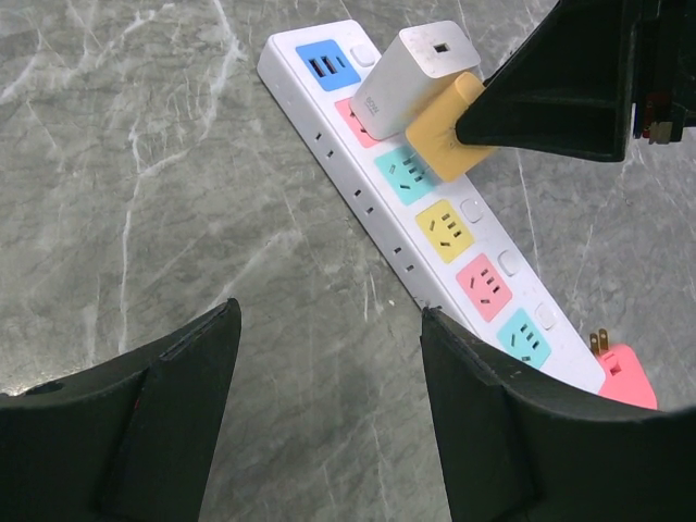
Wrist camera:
Measure the sideways offset of the yellow plug near <431, 135> from the jaws.
(A) right: 5 cm
(B) left: 5 cm
A

Estimate how far the white plug block near <436, 231> sits to the left or right of the gripper tips.
(A) right: 6 cm
(B) left: 6 cm
A

The white plug block near <436, 231>: still ahead of the fingertips after they advance 20 cm in the direction they face?
(A) Yes
(B) No
B

How far past the fingertips, in the pointing direction, is the yellow plug near <431, 135>?
(A) 12 cm
(B) 21 cm
A

